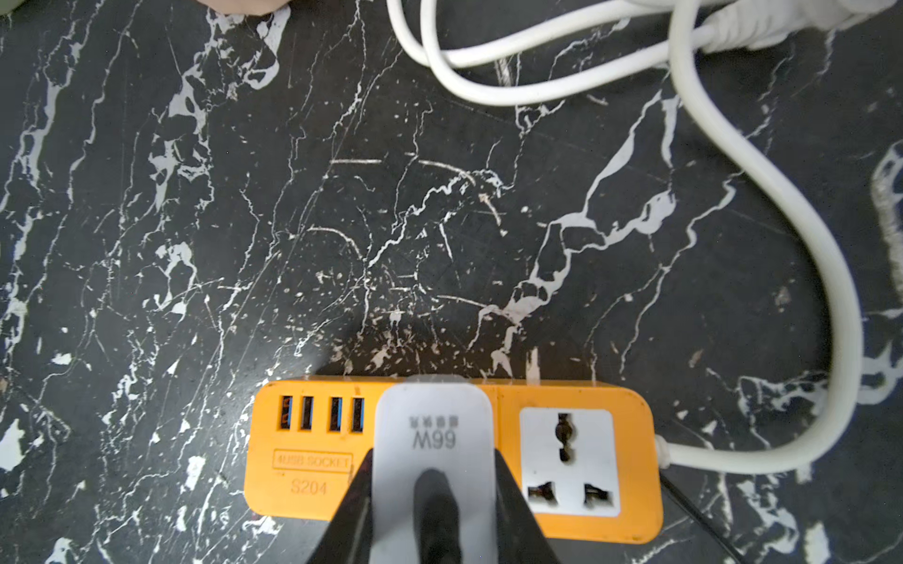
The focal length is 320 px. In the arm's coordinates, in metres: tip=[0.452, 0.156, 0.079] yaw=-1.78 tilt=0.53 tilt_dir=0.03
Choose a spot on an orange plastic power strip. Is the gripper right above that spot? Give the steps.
Orange plastic power strip: pixel (312, 418)
Where the gripper would land: (440, 466)
Gap right in the picture ≈ -0.062 m
Gap up in the picture ≈ -0.002 m
Picture right, in the arm's axes = (cos(yaw), sin(yaw)) = (cos(-1.78), sin(-1.78)) = (-0.208, -0.978)
Picture up, in the arm's axes = (-sin(yaw), cos(yaw)) = (0.978, -0.208)
Move = gap right × picture right + gap up × picture up = -0.062 × (-0.208, -0.978) + (-0.002) × (0.978, -0.208) = (0.011, 0.061) m
Goal = tip + move = (0.452, 0.156) + (0.011, 0.061) = (0.463, 0.217) m
Distance to move = √(0.011² + 0.061²) = 0.062 m
Lined up (within 0.02 m)? 0.062 ≥ 0.02, so no
